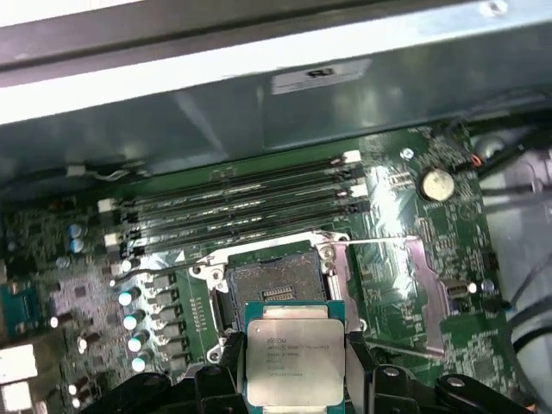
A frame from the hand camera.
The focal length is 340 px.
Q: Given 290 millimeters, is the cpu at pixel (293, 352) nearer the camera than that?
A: Yes
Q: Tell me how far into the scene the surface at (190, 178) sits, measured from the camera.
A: 217 millimeters
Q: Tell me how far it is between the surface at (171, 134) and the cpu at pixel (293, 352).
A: 106 millimeters
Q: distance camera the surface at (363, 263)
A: 219 millimeters
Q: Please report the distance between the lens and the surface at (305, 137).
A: 201 millimeters
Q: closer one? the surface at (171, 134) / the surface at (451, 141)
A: The surface at (171, 134)
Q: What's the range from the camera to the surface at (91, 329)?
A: 215 millimeters
